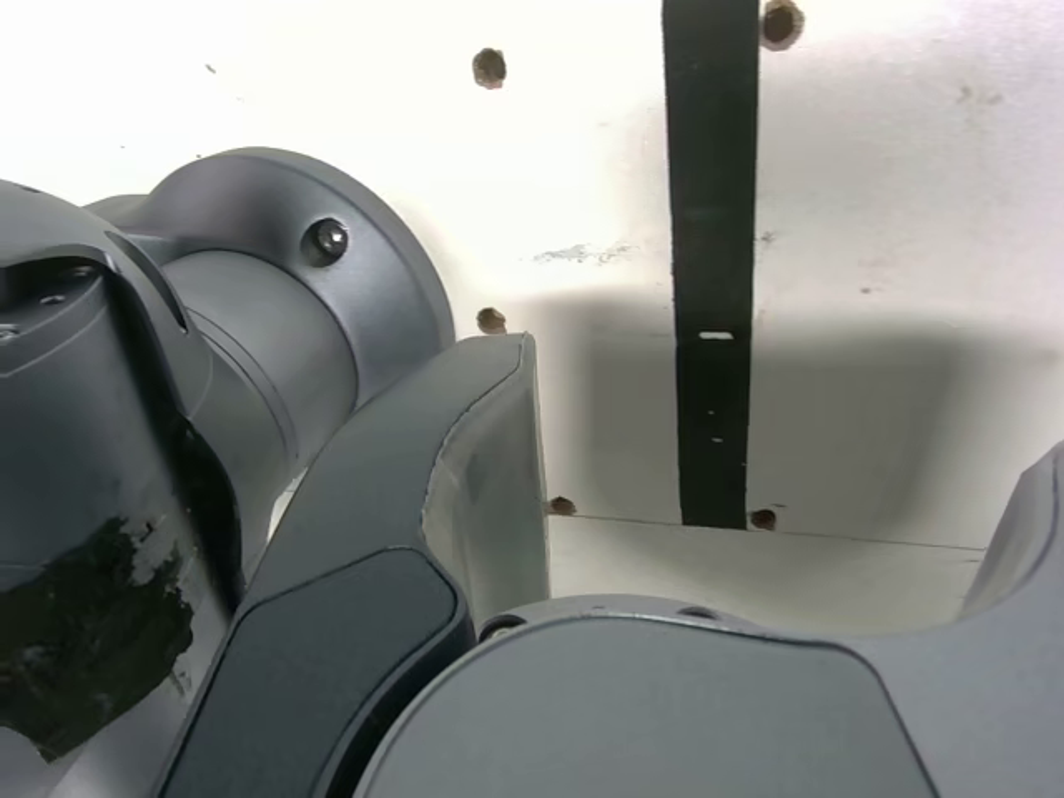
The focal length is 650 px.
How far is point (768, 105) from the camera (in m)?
0.141
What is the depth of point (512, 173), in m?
0.164
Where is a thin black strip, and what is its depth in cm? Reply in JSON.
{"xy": [710, 34], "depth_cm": 13.7}
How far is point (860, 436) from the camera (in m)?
0.178
